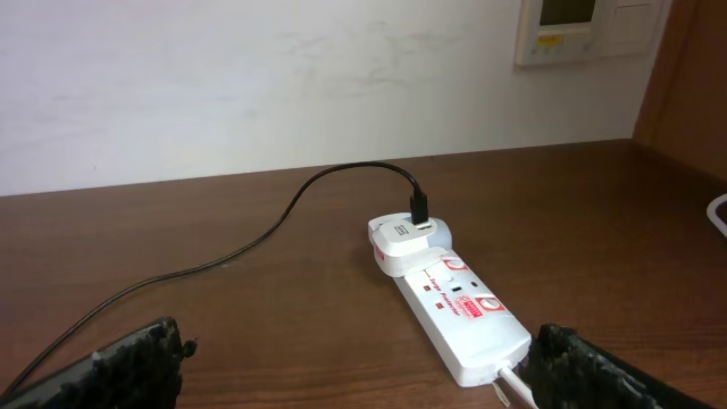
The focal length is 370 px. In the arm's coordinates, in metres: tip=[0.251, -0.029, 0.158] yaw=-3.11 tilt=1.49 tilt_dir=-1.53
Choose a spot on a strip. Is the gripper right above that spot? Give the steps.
Strip: at (456, 301)
Going straight down, the gripper lands: below the picture
Gap right in the picture ≈ 0.066 m
Gap up in the picture ≈ 0.154 m
Picture right, in the arm's axes = (cos(yaw), sin(yaw)) = (cos(-3.11), sin(-3.11)) = (-1.000, -0.032)
Picture up, in the arm's axes = (-sin(yaw), cos(yaw)) = (0.032, -1.000)
Move = gap right · picture right + gap up · picture up = 0.066 · (-1.000, -0.032) + 0.154 · (0.032, -1.000) = (-0.061, -0.156) m
New position = tip + move = (0.251, -0.029) + (-0.061, -0.156) = (0.190, -0.185) m
Length of the move = √((-0.061)² + (-0.156)²) = 0.168 m
Lined up (within 0.02 m)? 0.168 ≥ 0.02, so no
